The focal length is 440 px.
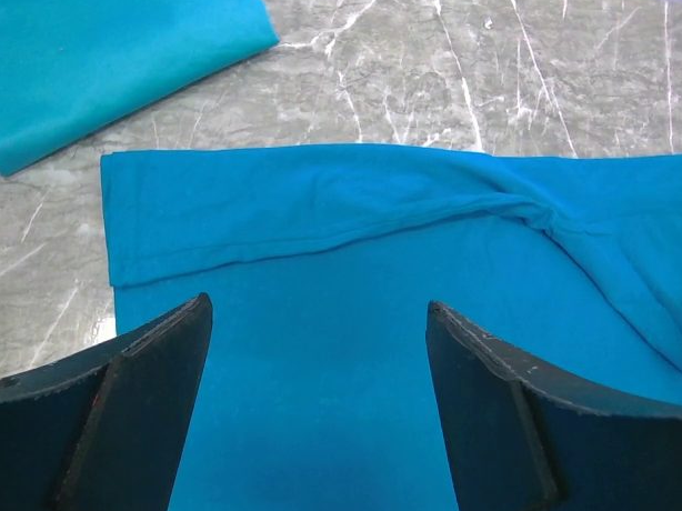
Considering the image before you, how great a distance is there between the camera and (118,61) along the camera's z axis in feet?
1.053

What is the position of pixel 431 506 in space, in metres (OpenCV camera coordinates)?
(0.066, 0.184, 0.317)

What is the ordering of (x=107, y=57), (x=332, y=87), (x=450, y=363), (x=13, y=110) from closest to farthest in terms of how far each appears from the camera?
(x=450, y=363) < (x=13, y=110) < (x=107, y=57) < (x=332, y=87)

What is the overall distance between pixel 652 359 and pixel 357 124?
347mm

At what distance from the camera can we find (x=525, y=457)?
2.84 inches

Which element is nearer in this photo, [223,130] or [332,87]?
[223,130]

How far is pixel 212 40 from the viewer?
13.75 inches

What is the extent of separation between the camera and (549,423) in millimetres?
65

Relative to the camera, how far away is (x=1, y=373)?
0.275 meters

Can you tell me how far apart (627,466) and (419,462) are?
0.989ft

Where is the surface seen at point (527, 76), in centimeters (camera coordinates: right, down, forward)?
(20.0, -19.3, 46.7)

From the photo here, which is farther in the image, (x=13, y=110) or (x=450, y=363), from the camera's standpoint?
(x=13, y=110)

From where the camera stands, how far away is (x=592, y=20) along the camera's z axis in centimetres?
52.0

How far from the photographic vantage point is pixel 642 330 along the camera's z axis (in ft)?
1.329

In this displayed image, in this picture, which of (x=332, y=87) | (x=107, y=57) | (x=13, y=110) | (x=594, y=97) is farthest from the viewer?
(x=594, y=97)

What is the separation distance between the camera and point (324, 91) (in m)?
0.397

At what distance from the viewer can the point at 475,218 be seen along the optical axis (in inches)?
15.59

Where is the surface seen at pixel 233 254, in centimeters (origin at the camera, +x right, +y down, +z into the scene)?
(-8.2, 0.0, 33.0)

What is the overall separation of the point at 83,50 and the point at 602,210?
0.479 m

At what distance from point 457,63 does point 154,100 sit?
296 millimetres

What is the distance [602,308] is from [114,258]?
41.8cm

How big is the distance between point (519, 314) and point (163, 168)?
31.9 centimetres
